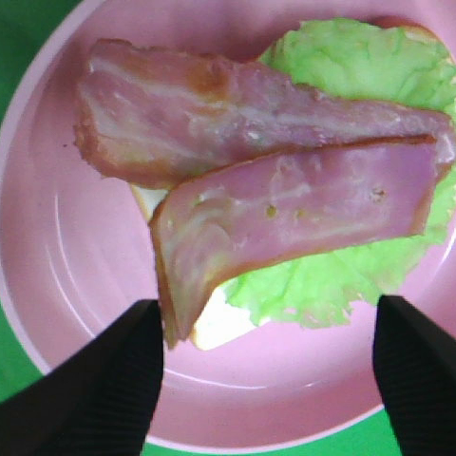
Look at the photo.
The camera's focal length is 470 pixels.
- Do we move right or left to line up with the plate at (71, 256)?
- Left
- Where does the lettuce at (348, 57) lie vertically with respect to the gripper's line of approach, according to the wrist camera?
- Up by 0.064 m
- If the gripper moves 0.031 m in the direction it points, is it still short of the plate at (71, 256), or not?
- Yep
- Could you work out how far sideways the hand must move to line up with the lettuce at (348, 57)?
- Right by 0.028 m
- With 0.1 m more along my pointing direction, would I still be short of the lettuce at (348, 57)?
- Nope
